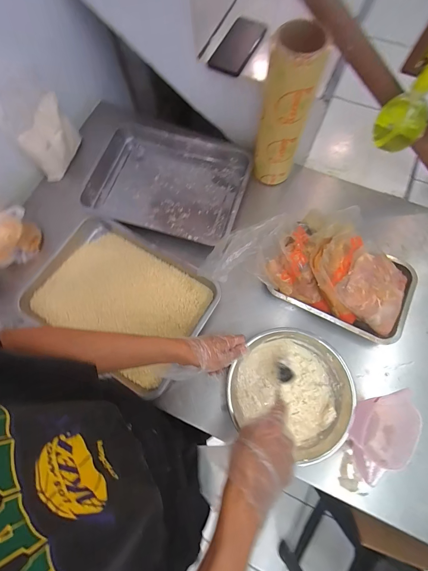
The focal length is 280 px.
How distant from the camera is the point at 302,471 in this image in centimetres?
53.8

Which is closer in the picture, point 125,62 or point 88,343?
point 88,343

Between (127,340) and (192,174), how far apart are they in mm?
499

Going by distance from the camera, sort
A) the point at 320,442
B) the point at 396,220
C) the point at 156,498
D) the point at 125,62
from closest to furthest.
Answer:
1. the point at 156,498
2. the point at 320,442
3. the point at 396,220
4. the point at 125,62

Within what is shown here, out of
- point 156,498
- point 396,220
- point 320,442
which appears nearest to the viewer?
point 156,498

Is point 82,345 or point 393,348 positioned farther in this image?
point 393,348

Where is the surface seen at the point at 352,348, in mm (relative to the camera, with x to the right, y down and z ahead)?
(309, 141, 613)

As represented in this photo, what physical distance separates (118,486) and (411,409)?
48.9 cm

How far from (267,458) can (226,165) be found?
0.670 metres

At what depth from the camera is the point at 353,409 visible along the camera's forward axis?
49.6 centimetres

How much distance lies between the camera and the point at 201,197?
28.09 inches

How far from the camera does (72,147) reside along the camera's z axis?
704 mm

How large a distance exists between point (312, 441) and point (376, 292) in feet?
1.036

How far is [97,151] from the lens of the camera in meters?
0.868

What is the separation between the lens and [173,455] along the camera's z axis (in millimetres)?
468

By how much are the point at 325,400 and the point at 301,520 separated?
1020 mm

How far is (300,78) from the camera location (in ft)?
1.534

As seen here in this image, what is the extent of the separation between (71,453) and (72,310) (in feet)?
1.265

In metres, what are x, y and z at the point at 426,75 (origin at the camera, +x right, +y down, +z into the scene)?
(0.379, -0.374, 0.490)

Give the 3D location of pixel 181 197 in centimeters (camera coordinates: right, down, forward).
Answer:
(-8.5, -23.0, 71.8)

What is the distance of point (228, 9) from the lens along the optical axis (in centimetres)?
65.4

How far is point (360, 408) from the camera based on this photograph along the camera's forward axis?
0.514 m

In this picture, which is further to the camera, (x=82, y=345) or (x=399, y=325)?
(x=399, y=325)
